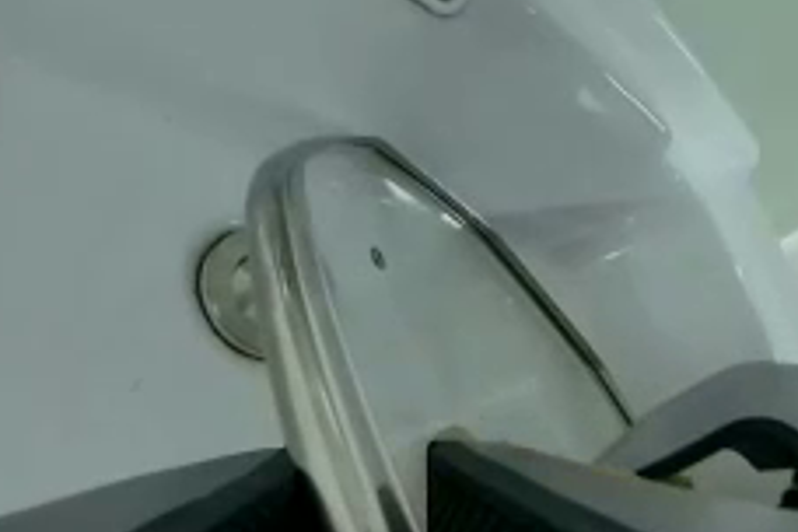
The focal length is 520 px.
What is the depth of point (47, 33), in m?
0.191
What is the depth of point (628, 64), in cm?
35.5
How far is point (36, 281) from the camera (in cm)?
16.6
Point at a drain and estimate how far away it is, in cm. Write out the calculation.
Position in the image: (222, 274)
Endpoints: (217, 238), (235, 352)
Size in pixels = sqrt((235 - 217)^2 + (352 - 238)^2) = 115 px
Physical size: about 5.0 cm
Depth = focal length * physical size / size in pixels = 520 * 5.0 / 115 = 22.6 cm
